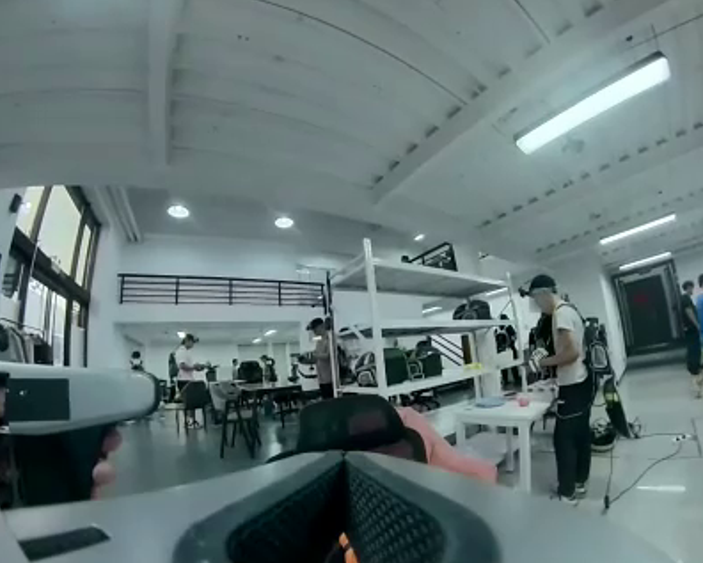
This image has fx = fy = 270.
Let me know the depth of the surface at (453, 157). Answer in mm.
2431mm
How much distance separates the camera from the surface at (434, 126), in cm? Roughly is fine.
206cm
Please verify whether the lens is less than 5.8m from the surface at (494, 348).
yes
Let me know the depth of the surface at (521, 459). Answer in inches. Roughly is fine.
52in
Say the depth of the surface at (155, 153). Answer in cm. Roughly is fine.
163cm
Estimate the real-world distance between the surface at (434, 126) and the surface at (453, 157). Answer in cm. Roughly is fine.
48cm
